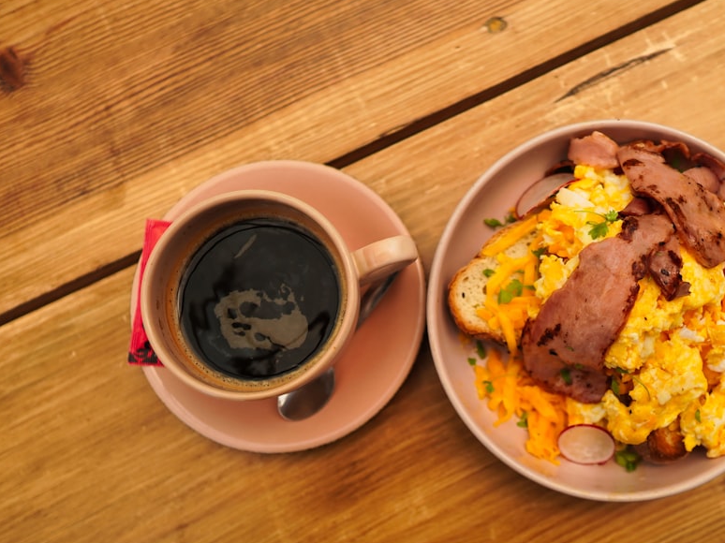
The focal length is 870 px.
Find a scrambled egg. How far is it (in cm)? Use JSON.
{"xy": [680, 329], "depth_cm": 43.1}
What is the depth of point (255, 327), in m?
0.432
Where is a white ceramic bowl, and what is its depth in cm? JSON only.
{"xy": [513, 437], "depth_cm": 47.2}
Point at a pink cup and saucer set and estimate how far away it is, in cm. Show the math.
Pixel: (358, 358)
Endpoints: (273, 450), (347, 175)
Size in pixels = √((347 - 273)² + (450 - 175)²) = 285 px
True size ≈ 15.2 cm
Distance from the camera = focal length · true size / size in pixels = 870 · 15.2 / 285 = 46.4 cm
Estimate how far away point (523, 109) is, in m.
0.503
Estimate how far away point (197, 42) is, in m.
0.519
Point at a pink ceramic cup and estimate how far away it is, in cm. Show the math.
Pixel: (257, 293)
Endpoints: (144, 325), (416, 248)
Size in pixels = √((416 - 144)² + (325 - 248)²) = 283 px
True size ≈ 13.9 cm
Distance from the camera = focal length · true size / size in pixels = 870 · 13.9 / 283 = 42.7 cm
